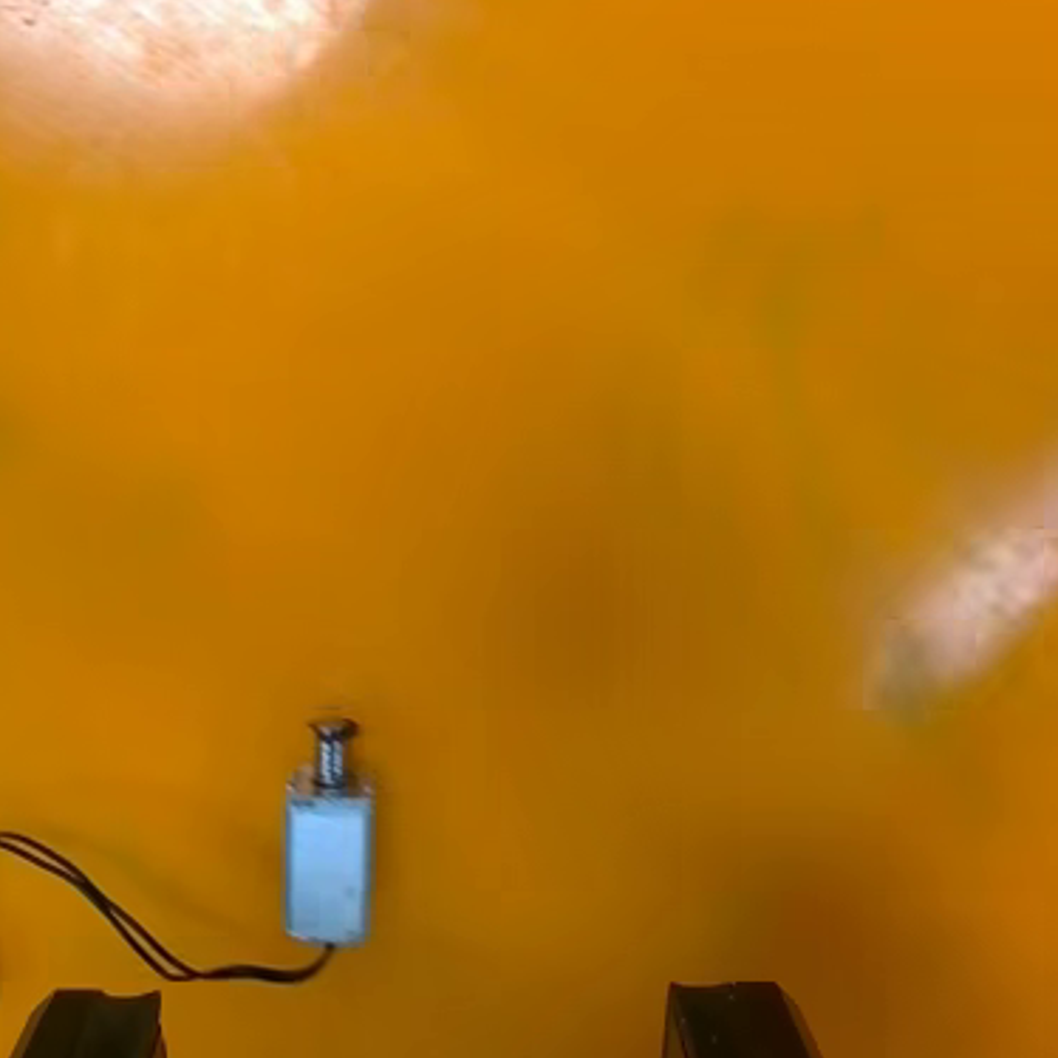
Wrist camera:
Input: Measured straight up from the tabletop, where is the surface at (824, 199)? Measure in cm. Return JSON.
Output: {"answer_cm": 0.0}
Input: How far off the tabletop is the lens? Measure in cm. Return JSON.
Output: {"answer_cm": 13.4}
